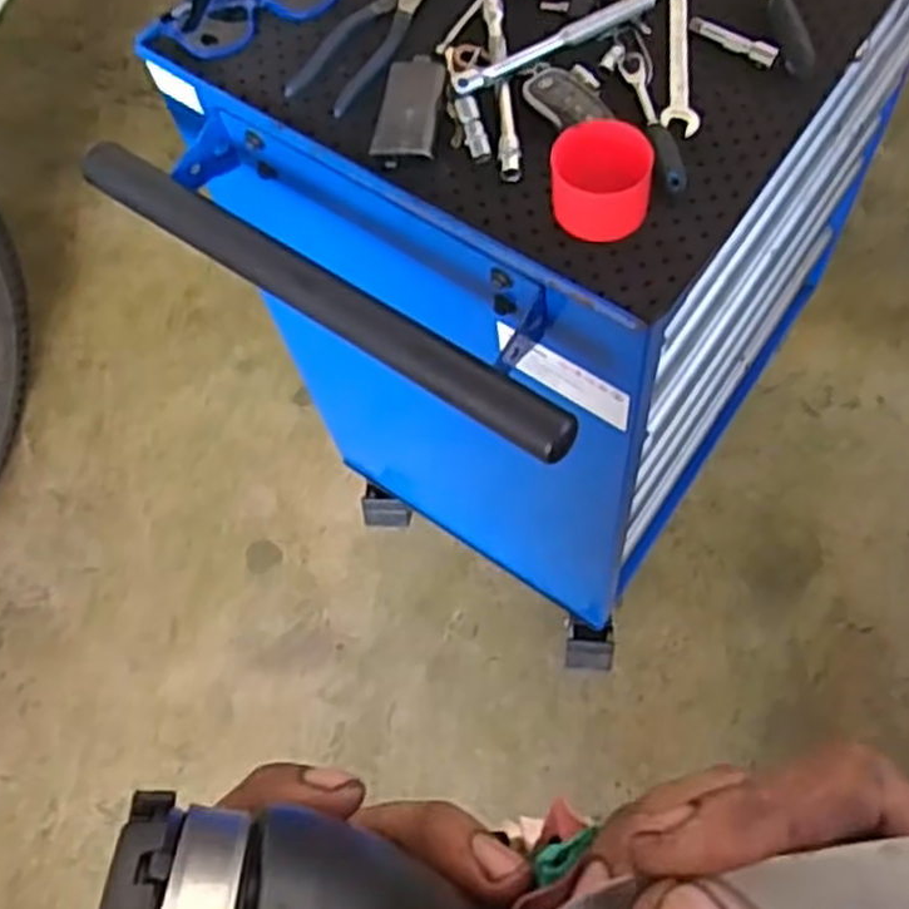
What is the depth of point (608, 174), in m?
0.615
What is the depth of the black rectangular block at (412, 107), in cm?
69.1
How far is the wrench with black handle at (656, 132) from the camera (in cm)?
68.2
